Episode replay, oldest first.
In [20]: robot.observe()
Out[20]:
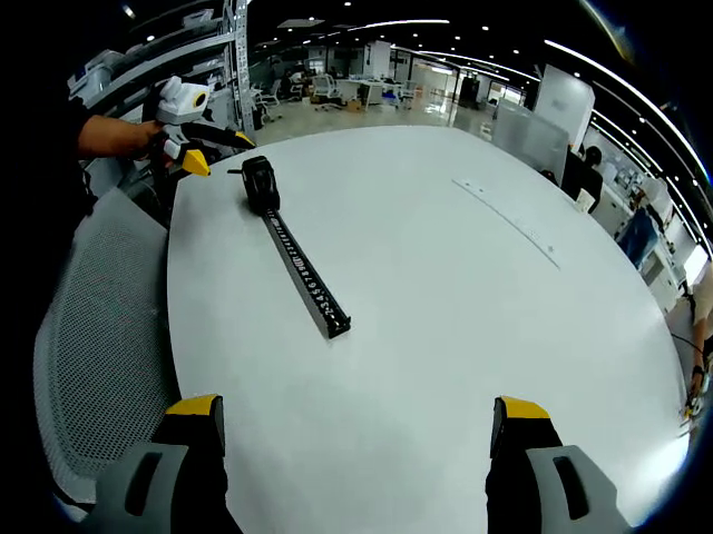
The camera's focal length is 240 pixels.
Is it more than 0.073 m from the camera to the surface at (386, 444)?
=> yes
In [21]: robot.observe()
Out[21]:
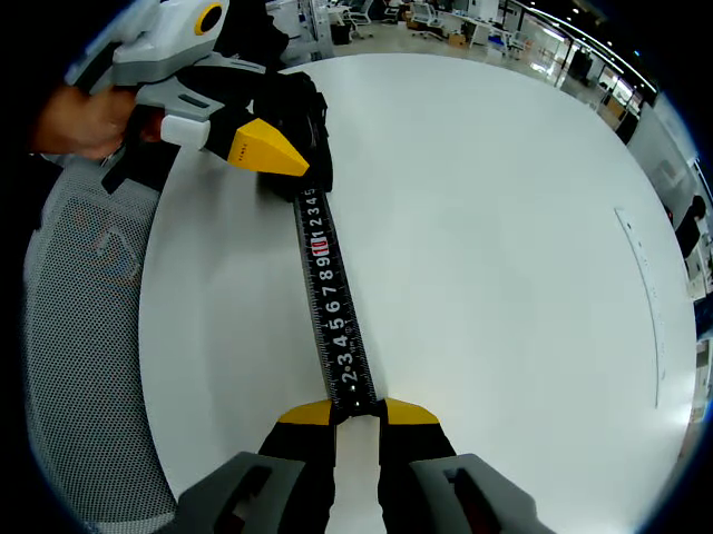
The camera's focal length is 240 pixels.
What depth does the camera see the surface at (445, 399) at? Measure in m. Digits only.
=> 0.123
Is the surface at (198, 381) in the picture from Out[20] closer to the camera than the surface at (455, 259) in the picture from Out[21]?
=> no
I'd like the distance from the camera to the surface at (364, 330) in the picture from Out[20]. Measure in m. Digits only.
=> 0.232
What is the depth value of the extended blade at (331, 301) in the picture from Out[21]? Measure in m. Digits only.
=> 0.124
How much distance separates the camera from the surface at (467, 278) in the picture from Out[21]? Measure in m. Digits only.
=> 0.144
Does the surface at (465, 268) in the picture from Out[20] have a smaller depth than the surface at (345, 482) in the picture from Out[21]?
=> no
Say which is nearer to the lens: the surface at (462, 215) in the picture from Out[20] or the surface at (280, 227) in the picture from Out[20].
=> surface at (280, 227) in the picture from Out[20]
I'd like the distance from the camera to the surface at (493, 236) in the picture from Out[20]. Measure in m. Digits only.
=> 0.331
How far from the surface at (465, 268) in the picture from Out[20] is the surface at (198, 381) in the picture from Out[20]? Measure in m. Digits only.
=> 0.344
